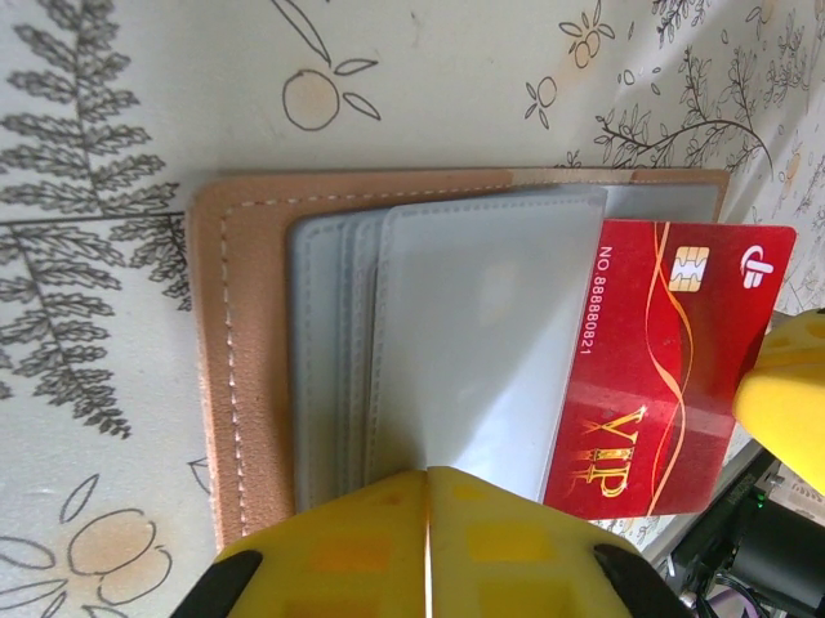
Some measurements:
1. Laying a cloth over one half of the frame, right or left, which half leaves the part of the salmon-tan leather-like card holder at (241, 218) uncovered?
Right
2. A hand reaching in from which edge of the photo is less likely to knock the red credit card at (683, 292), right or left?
Left
